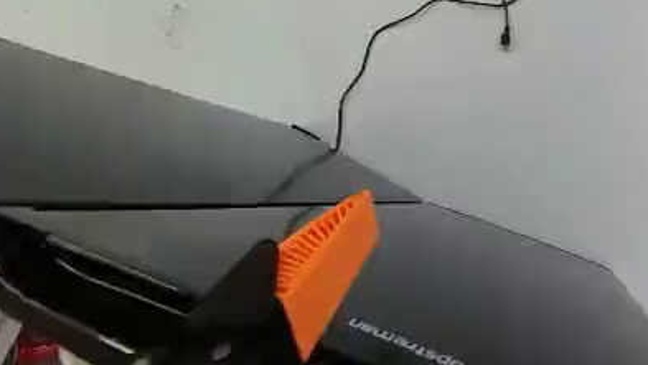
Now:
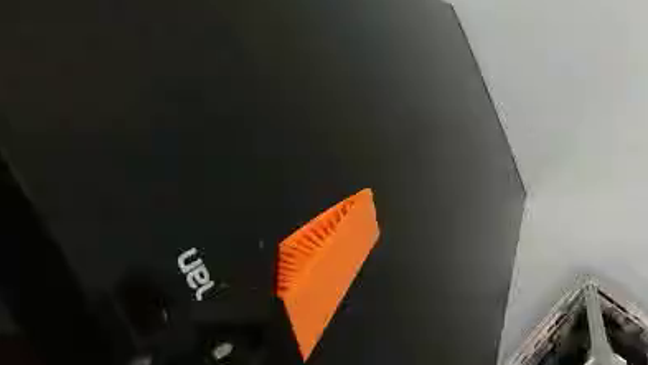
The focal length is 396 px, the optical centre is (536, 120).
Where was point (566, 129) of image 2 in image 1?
hidden
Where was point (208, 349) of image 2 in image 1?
on the gripper
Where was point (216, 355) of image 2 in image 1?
on the gripper
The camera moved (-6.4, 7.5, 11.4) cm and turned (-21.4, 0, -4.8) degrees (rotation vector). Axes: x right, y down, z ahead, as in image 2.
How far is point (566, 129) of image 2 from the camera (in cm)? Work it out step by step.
In image 1: hidden, so can't triangulate
Estimated depth ~ 90.7 cm
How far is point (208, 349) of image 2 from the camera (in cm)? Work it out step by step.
In image 1: it moves with the camera, so can't triangulate
Estimated depth ~ 10.0 cm
